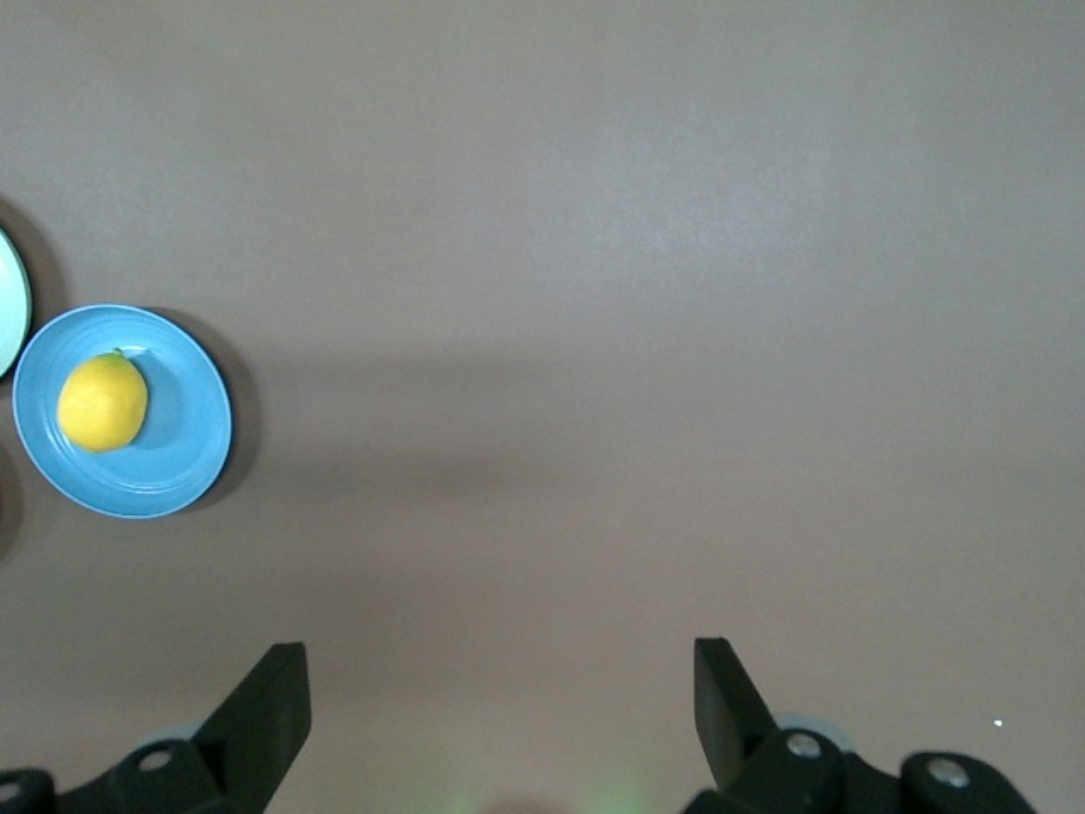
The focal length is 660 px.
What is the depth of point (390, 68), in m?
0.546
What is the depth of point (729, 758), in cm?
12.2
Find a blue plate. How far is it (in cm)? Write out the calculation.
Pixel: (175, 458)
Opposite edges: (14, 412), (229, 412)
Size in pixels = 229 - 14 = 215 px
Physical size ~ 19.5 cm
Distance = focal length * physical size / size in pixels = 660 * 19.5 / 215 = 59.9 cm
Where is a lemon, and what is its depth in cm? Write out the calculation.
Pixel: (104, 394)
Opposite edges: (69, 438), (137, 370)
Size in pixels = sqrt((137 - 69)**2 + (438 - 370)**2) = 96 px
Physical size ~ 7.8 cm
Distance = focal length * physical size / size in pixels = 660 * 7.8 / 96 = 53.6 cm
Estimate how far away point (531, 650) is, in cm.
64.6
